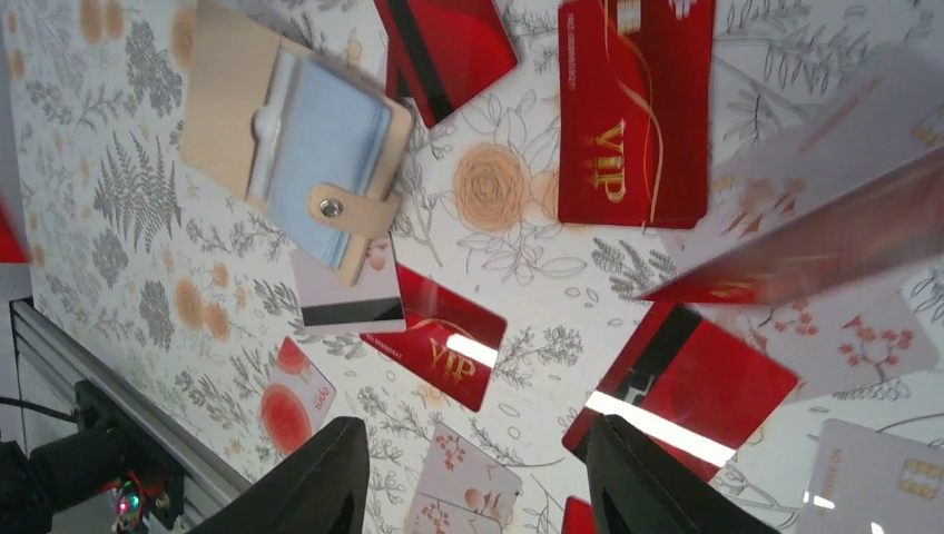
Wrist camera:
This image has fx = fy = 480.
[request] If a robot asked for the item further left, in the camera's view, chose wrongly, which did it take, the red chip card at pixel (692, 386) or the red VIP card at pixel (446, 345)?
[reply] The red chip card.
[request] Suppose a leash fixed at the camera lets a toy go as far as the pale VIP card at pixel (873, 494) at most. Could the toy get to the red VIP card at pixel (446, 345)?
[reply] No.
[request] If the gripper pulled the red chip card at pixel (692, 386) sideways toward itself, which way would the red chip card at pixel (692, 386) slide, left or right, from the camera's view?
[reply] Left.
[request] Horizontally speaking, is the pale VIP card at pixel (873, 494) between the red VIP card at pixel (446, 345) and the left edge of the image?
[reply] No.
